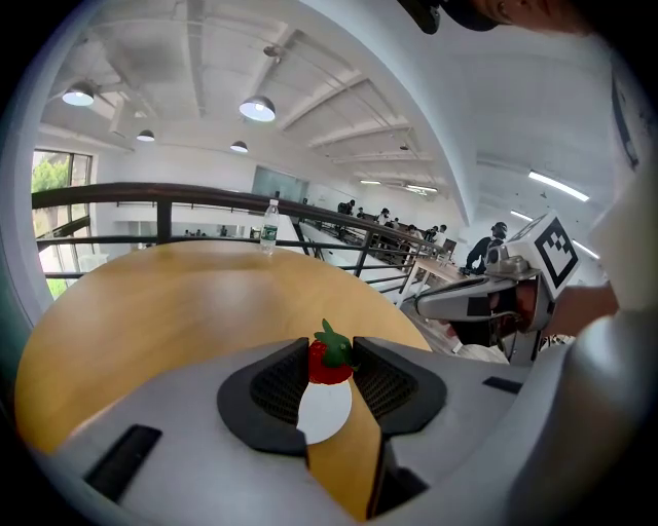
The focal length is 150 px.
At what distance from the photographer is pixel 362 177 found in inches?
247.10

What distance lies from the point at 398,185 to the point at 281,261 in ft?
21.48

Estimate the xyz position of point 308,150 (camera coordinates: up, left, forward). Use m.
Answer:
(4.773, 0.858, 5.804)

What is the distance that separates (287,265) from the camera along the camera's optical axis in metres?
0.60

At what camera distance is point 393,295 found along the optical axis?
201.9 centimetres

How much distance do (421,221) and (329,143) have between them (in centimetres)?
472.4

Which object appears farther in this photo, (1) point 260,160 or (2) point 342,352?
(1) point 260,160

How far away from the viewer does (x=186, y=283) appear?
0.32 meters

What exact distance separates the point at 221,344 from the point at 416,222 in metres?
6.92

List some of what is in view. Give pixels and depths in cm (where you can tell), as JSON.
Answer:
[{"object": "plate", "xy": [325, 413]}, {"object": "red strawberry", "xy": [330, 360], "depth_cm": 8.8}]

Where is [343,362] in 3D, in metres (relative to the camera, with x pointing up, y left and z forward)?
(-0.064, -0.010, 0.088)

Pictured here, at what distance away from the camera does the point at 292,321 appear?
0.33 meters

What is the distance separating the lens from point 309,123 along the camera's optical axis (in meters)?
4.15

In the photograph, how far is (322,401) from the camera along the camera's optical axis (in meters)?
0.18

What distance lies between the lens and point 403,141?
320.4 centimetres

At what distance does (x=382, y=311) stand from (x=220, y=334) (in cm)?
43.2

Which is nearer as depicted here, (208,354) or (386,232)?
(208,354)

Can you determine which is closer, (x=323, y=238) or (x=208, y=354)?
(x=208, y=354)
